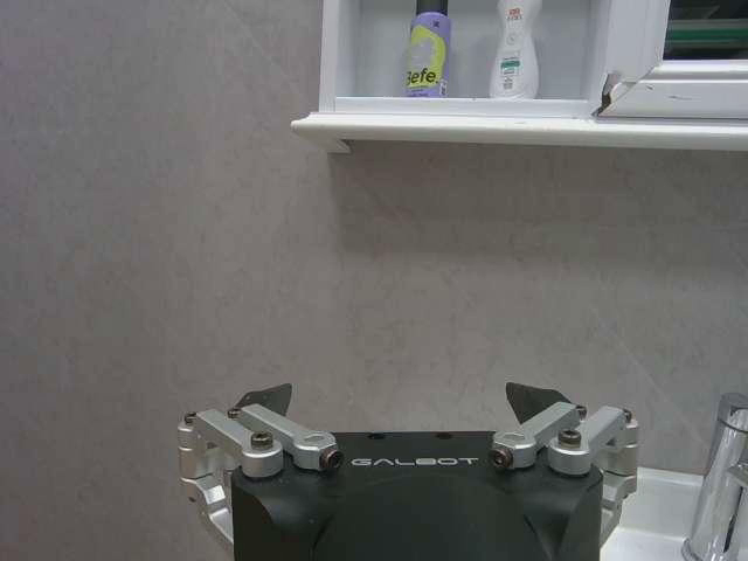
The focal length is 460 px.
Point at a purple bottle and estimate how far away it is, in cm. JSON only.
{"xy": [427, 76], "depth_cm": 46.3}
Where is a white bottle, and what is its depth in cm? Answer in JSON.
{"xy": [516, 81], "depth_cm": 44.5}
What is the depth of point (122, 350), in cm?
64.8
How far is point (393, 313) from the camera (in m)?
0.575
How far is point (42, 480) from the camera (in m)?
0.702
